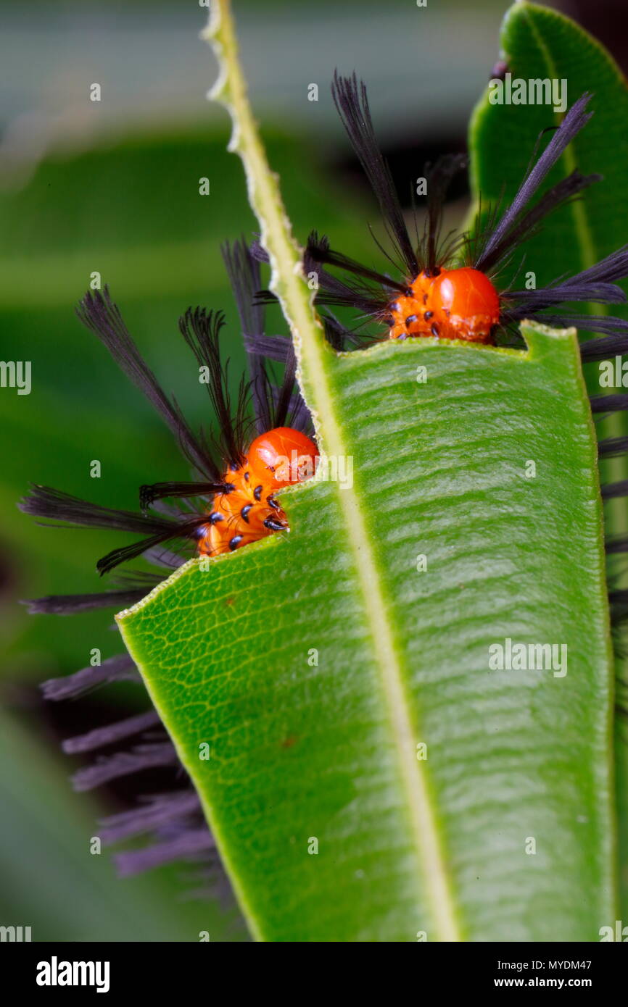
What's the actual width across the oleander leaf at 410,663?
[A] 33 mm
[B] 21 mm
B

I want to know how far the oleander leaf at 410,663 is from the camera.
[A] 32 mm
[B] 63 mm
B

